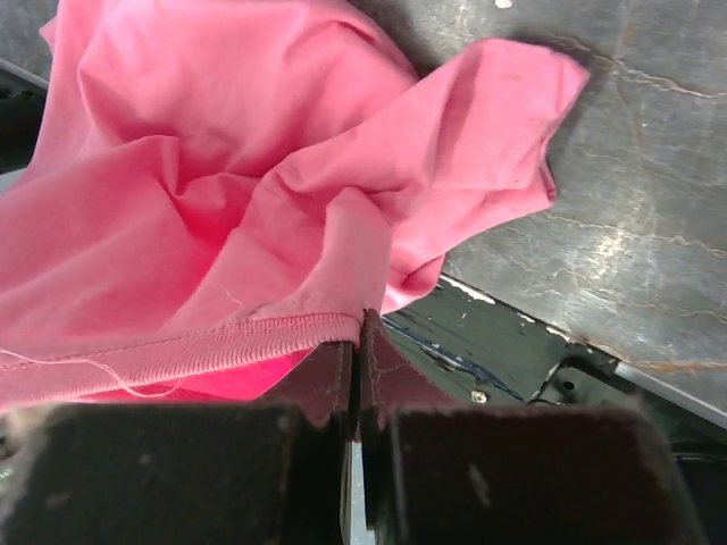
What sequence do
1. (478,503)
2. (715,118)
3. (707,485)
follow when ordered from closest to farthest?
1. (478,503)
2. (715,118)
3. (707,485)

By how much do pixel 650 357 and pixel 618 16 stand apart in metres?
0.17

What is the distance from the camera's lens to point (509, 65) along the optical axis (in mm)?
186

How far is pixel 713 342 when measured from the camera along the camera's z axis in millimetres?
219

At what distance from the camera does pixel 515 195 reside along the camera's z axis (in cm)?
21.8

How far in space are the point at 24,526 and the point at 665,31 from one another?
0.23 m

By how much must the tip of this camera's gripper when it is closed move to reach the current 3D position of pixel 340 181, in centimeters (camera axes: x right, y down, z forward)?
(-1.0, -6.5, 8.3)

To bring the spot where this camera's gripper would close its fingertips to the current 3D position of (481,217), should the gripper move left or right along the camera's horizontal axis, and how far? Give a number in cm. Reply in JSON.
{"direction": "right", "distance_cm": 6.4}

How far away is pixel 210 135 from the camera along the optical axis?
266 mm

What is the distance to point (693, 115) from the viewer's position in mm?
181

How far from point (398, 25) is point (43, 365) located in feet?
0.71

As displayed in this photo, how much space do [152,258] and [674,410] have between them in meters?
0.30

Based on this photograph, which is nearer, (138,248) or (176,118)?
(138,248)

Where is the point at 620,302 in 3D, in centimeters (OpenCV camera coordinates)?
(13.7, 1.5, 23.4)

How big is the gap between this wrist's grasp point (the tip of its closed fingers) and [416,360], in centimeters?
18.7

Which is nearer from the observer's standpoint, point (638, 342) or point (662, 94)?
point (662, 94)

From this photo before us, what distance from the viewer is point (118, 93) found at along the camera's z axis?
264mm

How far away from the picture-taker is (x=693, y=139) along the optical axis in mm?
185

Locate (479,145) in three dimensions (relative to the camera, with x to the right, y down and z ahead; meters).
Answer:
(0.054, -0.059, 0.204)

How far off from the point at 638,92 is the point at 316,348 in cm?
17.8

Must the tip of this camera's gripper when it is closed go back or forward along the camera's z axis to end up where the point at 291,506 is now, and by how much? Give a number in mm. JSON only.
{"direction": "back", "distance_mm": 113}

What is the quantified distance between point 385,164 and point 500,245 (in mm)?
86

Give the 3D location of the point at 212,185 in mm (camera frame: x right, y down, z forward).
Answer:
(-92, -54, 269)

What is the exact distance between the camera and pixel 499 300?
0.900 feet

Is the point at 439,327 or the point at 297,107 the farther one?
the point at 439,327

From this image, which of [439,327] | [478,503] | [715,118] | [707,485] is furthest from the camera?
[439,327]

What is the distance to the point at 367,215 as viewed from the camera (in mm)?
202
